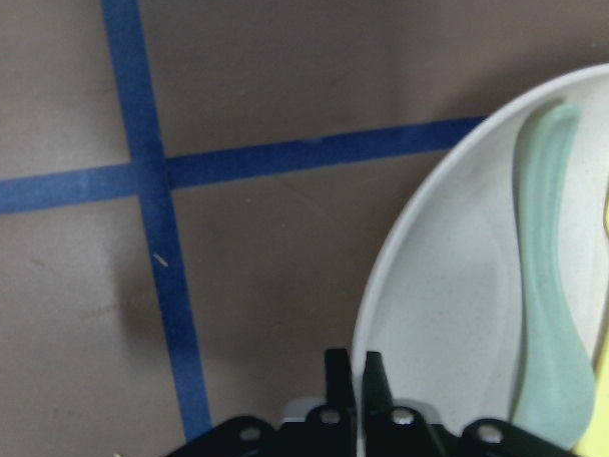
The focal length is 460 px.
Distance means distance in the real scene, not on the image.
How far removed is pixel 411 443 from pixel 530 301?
4.71 inches

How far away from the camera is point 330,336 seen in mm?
184

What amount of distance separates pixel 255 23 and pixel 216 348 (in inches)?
4.54

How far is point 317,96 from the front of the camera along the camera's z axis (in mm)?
164

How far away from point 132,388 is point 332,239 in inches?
3.60

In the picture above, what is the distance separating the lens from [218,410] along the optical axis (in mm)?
178

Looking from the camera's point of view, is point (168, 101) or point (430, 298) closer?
point (168, 101)

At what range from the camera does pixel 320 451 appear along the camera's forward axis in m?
0.101

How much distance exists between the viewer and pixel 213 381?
0.174m

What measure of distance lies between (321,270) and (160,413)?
8.0cm

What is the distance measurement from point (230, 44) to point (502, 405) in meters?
0.187

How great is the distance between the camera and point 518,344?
0.662 ft

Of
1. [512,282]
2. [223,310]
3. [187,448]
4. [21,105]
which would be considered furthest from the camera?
[512,282]

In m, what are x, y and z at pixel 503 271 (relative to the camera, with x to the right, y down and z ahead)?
(0.083, 0.018, 0.192)

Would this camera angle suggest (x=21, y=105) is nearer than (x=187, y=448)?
No

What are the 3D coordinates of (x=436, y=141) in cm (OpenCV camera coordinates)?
(5.2, -3.4, 18.3)

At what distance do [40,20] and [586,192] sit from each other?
8.33 inches

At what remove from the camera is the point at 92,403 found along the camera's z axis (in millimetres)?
168

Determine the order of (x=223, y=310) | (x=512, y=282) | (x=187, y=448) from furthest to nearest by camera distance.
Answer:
(x=512, y=282), (x=223, y=310), (x=187, y=448)

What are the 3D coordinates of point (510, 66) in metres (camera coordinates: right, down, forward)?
(0.082, -0.064, 0.183)

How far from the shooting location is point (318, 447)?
0.337 ft

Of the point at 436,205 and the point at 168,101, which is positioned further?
the point at 436,205

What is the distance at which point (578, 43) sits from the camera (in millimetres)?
189
